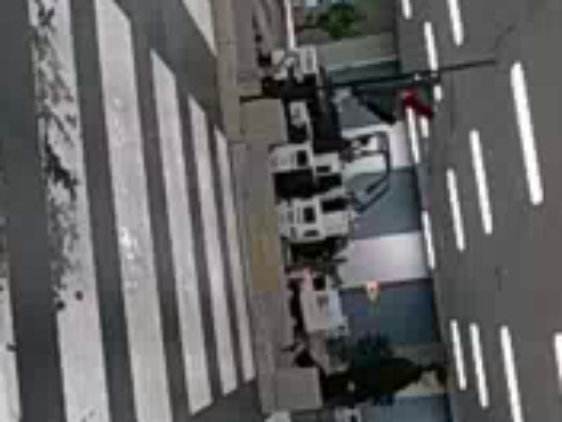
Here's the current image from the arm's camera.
Which is nearer to us in this shot, pixel (279, 292) or pixel (205, 362)?
a. pixel (279, 292)
b. pixel (205, 362)
-> b.
Which is more close to camera, pixel (218, 177) or pixel (62, 196)?
a. pixel (218, 177)
b. pixel (62, 196)
-> b.
From the camera's point of view, is pixel (518, 135) or pixel (7, 148) farther away?
a. pixel (7, 148)
b. pixel (518, 135)
-> b.
Determine whether pixel (39, 103) is located at a distance greater than 4 feet from the camera.
a. No
b. Yes
-> b.
What's the distance between pixel (62, 196) and pixel (218, 177)?
a. 6.9 feet
b. 11.0 feet
-> b.
If you measured straight from pixel (279, 292) to pixel (7, 148) with a ruler, what would you get?
a. 18.5 feet
b. 28.9 feet
-> a.
Between pixel (39, 103) and pixel (205, 362), what's the distance?
a. 8.0 feet
b. 13.6 feet
-> a.
